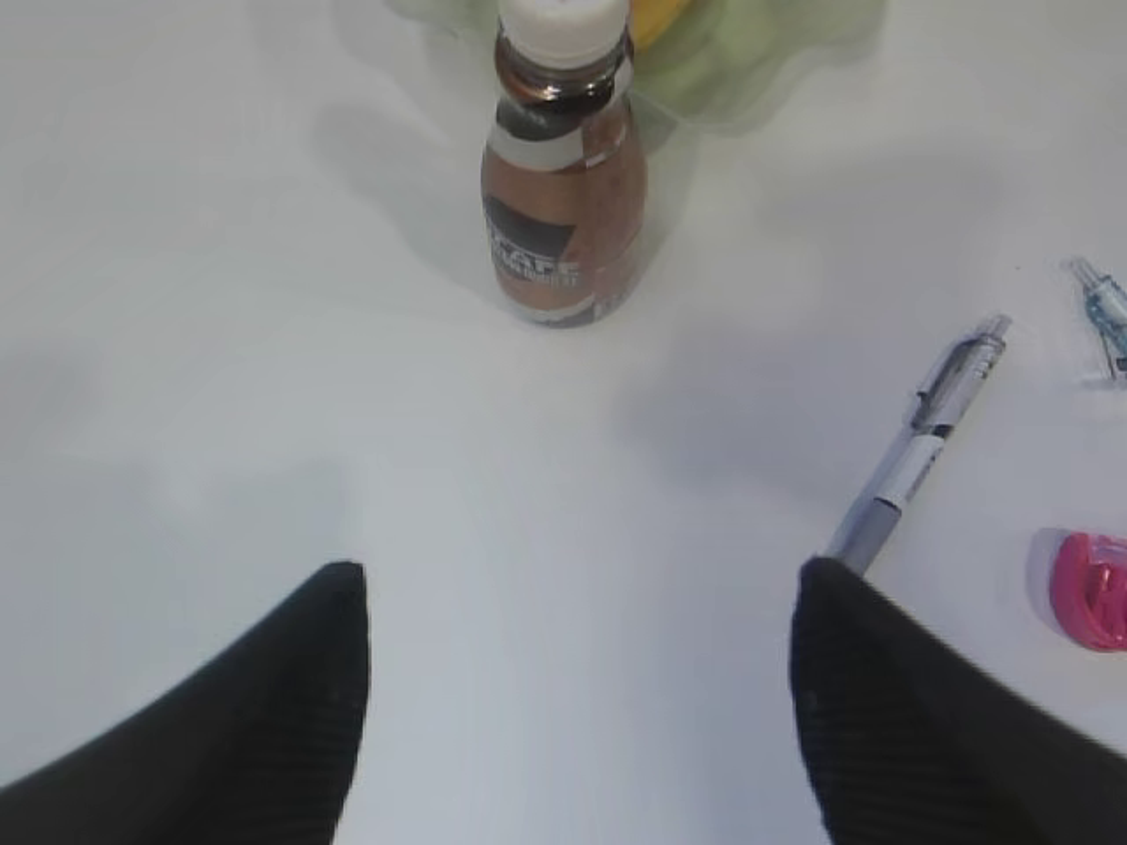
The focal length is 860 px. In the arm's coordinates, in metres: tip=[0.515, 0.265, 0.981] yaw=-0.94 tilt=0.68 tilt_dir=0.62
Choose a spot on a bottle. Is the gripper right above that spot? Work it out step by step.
Bottle: at (564, 194)
Where the gripper would land: (565, 656)
Gap right in the picture ≈ -0.003 m
Gap up in the picture ≈ 0.133 m
Picture right, in the arm's axes = (cos(yaw), sin(yaw)) = (cos(-0.94), sin(-0.94)) = (0.590, -0.808)
Picture up, in the arm's axes = (-sin(yaw), cos(yaw)) = (0.808, 0.590)
Move = gap right × picture right + gap up × picture up = -0.003 × (0.590, -0.808) + 0.133 × (0.808, 0.590) = (0.106, 0.081) m
Target = tip + move = (0.515, 0.265) + (0.106, 0.081) = (0.621, 0.346) m
Length of the move = √(0.106² + 0.081²) = 0.133 m
Lined up (within 0.02 m)? 0.133 ≥ 0.02, so no
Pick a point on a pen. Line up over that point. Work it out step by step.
Pen: at (918, 455)
Where the gripper would land: (565, 656)
Gap right in the picture ≈ 0.133 m
Gap up in the picture ≈ 0.075 m
Picture right, in the arm's axes = (cos(yaw), sin(yaw)) = (cos(-0.94), sin(-0.94)) = (0.590, -0.808)
Picture up, in the arm's axes = (-sin(yaw), cos(yaw)) = (0.808, 0.590)
Move = gap right × picture right + gap up × picture up = 0.133 × (0.590, -0.808) + 0.075 × (0.808, 0.590) = (0.139, -0.063) m
Target = tip + move = (0.515, 0.265) + (0.139, -0.063) = (0.654, 0.202) m
Length of the move = √(0.139² + (-0.063)²) = 0.153 m
Already lined up (within 0.02 m)? 0.153 ≥ 0.02, so no
